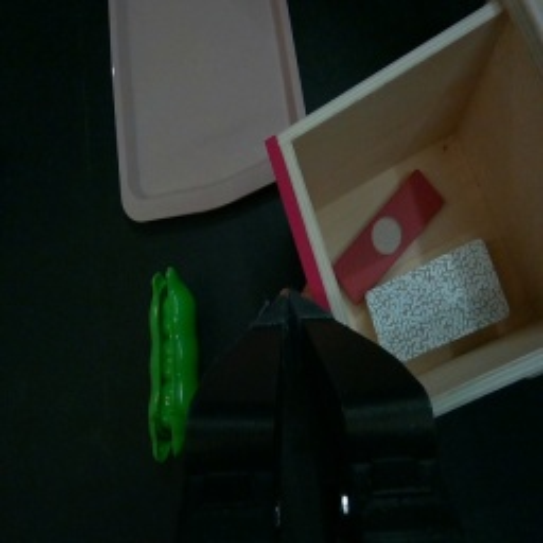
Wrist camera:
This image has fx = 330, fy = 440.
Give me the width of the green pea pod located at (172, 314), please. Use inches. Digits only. 1.1
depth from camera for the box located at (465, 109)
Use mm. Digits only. 201
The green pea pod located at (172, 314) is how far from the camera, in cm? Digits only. 20.6
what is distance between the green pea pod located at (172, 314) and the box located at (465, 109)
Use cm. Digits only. 20.3
